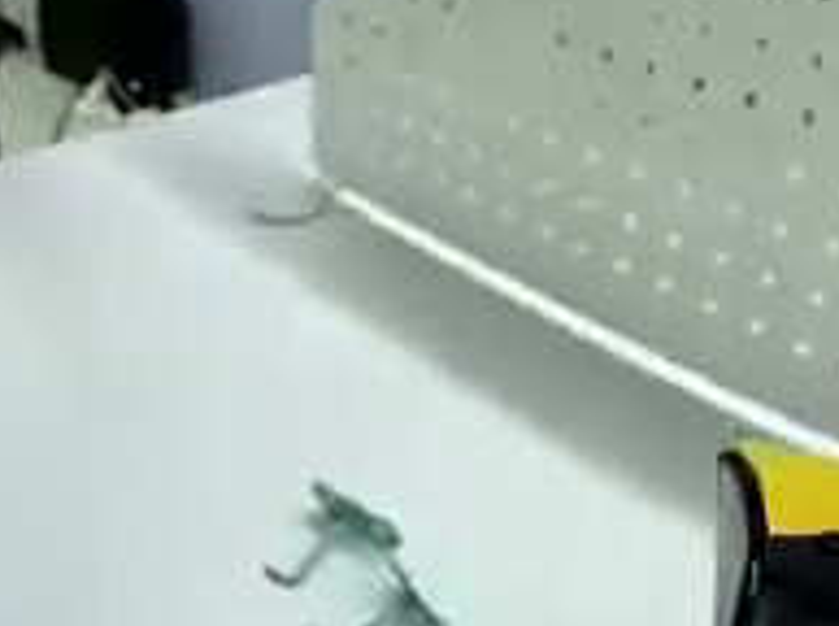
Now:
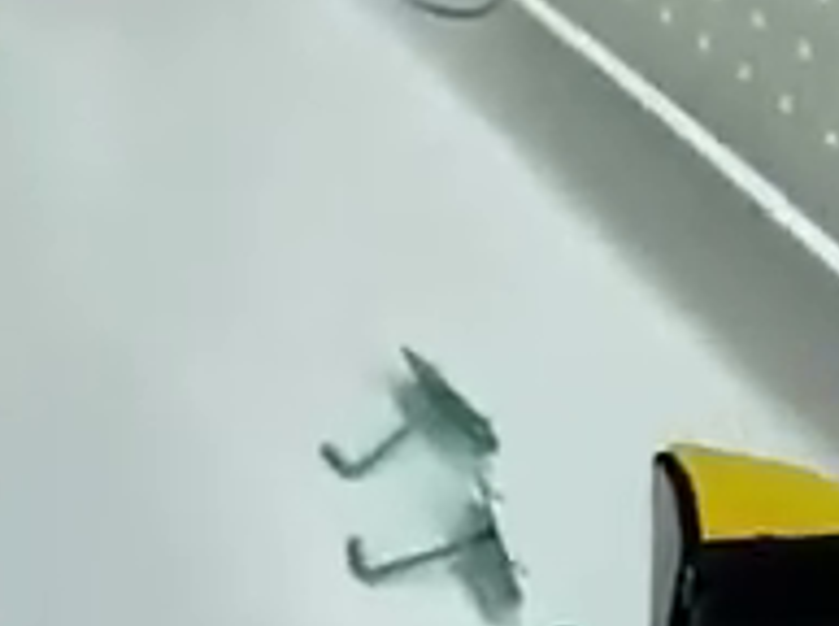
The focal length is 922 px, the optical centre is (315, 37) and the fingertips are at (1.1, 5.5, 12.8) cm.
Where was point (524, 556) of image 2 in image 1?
[443, 616]
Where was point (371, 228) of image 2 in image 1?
[261, 403]
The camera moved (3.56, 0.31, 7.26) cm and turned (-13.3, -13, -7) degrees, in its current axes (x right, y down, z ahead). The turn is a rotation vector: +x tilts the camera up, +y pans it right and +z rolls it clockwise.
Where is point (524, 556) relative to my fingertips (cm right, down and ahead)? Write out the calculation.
Same point in image 1: (443, 616)
Lens distortion: too large to triangulate
Depth by eye ≈ 22.8 cm
Right of the camera ≈ 6.0 cm
Down from the camera ≈ 14.8 cm
Offset = (right, down, depth) - fingertips = (6.0, 14.8, 22.8) - (1.1, 5.5, 12.8) = (4.9, 9.3, 10.0) cm
Would closing now pinch that exact spot? no
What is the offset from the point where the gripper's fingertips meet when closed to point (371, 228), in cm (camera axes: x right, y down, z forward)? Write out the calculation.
Same point in image 1: (261, 403)
Lens distortion: too large to triangulate
Depth by eye ≈ 34.9 cm
Right of the camera ≈ 2.2 cm
Down from the camera ≈ 7.4 cm
Offset = (right, down, depth) - fingertips = (2.2, 7.4, 34.9) - (1.1, 5.5, 12.8) = (1.1, 1.9, 22.1) cm
Would closing now pinch that exact spot? no
